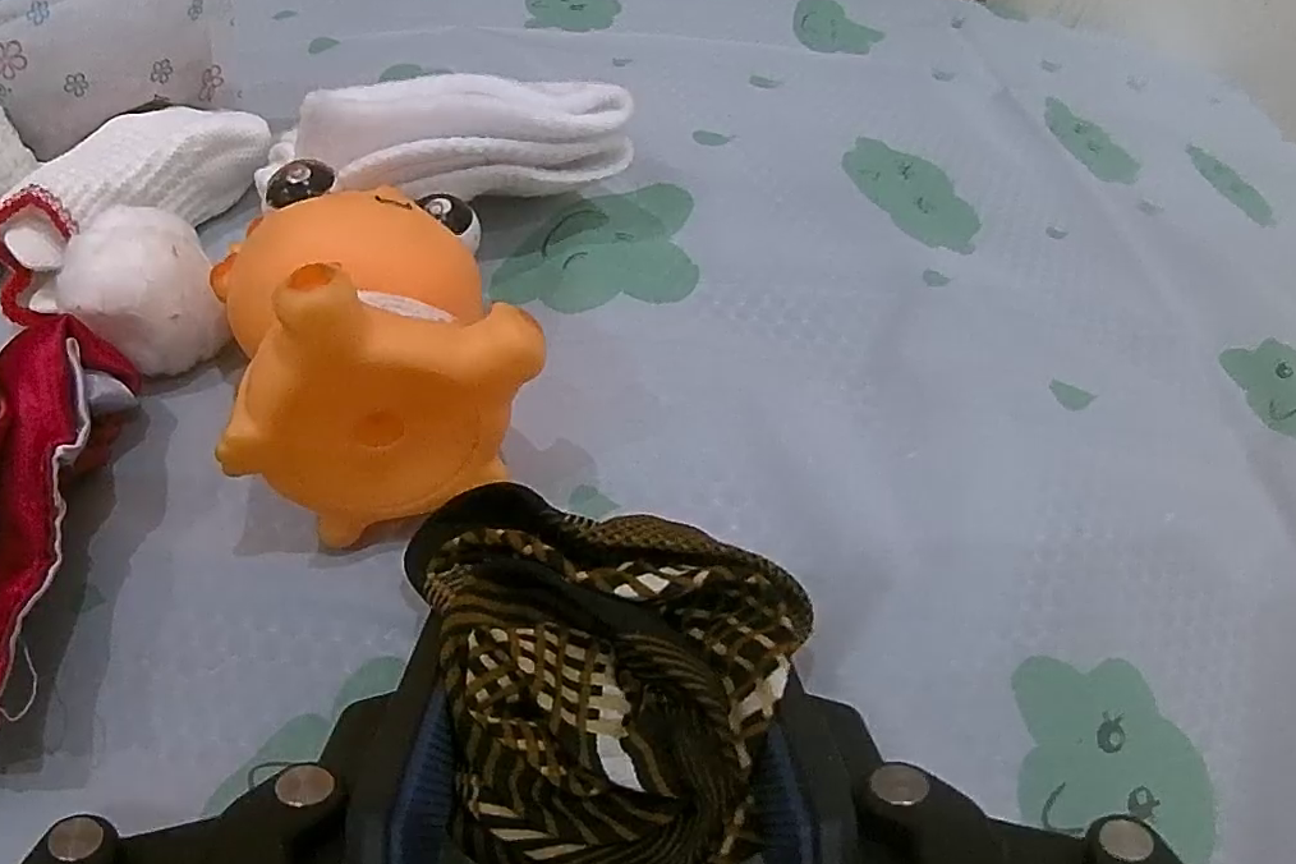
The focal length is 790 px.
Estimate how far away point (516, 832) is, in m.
0.09
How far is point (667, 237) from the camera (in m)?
0.20
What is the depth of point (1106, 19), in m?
0.37
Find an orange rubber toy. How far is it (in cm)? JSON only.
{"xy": [373, 403], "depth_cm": 11.1}
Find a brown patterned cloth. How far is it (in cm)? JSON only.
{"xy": [615, 662], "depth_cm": 9.9}
